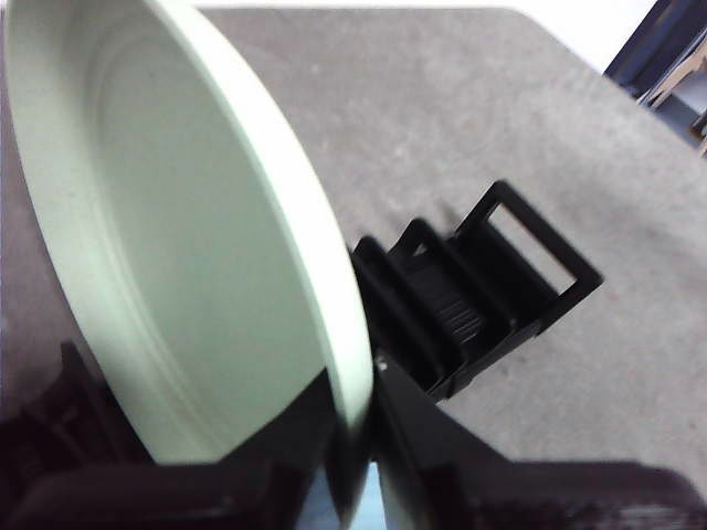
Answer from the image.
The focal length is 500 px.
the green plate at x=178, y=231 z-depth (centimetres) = 17.7
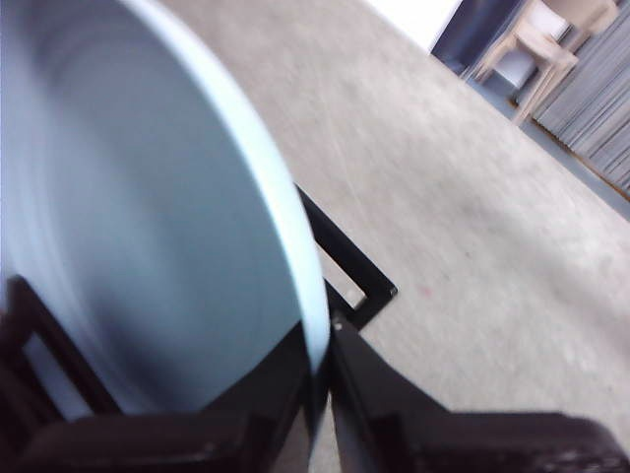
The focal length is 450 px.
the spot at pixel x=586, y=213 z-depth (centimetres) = 65.9
